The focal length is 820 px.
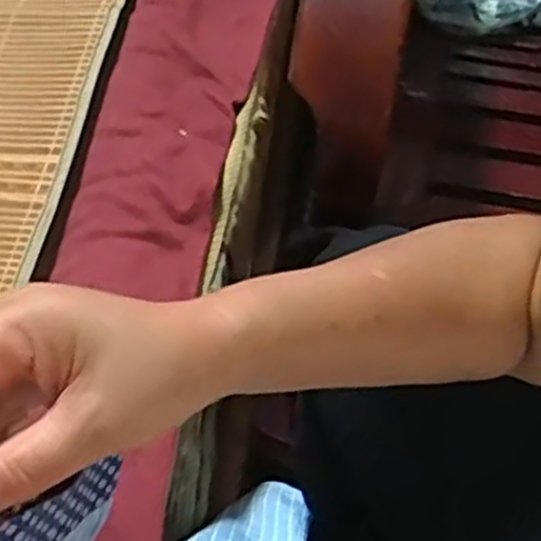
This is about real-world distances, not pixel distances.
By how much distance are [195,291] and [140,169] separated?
9.7 centimetres

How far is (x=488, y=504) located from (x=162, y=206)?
29.0cm

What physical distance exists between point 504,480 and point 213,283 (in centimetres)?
22.4

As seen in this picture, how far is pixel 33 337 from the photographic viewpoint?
0.937 feet

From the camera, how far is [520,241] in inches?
17.00

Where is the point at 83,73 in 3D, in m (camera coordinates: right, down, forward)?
(-0.136, -0.144, 0.590)

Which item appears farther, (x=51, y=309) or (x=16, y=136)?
(x=16, y=136)

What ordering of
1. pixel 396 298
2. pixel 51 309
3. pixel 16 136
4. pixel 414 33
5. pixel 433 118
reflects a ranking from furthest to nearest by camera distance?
1. pixel 414 33
2. pixel 433 118
3. pixel 16 136
4. pixel 396 298
5. pixel 51 309

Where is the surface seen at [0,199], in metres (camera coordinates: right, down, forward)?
(-0.181, -0.048, 0.542)

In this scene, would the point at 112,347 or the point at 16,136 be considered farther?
the point at 16,136

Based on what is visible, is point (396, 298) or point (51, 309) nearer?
point (51, 309)

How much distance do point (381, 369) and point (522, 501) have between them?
0.18 m

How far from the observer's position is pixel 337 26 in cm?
52.2

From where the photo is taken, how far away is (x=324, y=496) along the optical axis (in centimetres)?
57.6

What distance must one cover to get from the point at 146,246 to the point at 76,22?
7.91 inches

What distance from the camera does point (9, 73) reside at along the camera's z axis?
603mm

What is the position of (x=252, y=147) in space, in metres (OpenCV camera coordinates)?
(-0.014, -0.092, 0.614)

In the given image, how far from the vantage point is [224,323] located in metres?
0.33

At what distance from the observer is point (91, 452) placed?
292 mm

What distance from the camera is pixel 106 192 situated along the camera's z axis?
0.56 metres

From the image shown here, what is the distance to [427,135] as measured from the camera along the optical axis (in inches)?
29.48

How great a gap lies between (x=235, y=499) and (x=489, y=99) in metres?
0.44

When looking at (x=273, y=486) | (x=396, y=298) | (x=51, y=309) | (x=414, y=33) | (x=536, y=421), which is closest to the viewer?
(x=51, y=309)
